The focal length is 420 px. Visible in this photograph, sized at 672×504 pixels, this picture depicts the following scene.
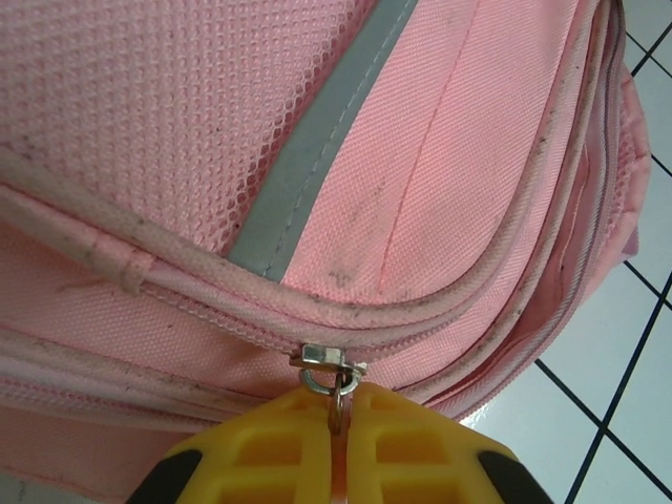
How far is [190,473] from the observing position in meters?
0.059

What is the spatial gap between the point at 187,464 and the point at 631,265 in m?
0.282

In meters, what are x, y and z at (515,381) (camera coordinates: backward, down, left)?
(-0.202, 0.062, -0.088)

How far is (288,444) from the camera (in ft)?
0.233

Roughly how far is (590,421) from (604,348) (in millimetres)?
42

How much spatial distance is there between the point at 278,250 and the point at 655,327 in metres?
0.262

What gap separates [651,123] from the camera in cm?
31.1

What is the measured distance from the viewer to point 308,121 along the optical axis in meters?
0.078

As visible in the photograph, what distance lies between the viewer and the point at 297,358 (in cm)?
8.0

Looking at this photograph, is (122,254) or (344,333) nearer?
(122,254)

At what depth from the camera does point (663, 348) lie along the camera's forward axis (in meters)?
0.238

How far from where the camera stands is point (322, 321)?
0.081m

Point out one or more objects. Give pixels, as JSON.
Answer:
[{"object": "grey strip", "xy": [315, 147]}, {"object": "pink backpack", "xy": [473, 158]}]

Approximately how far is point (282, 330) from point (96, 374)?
3.6cm

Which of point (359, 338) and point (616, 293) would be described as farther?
point (616, 293)

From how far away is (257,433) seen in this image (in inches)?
2.79

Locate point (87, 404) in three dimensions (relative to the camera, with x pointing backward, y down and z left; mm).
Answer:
(-80, 29, 48)

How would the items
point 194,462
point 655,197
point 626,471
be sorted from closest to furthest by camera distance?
point 194,462
point 626,471
point 655,197
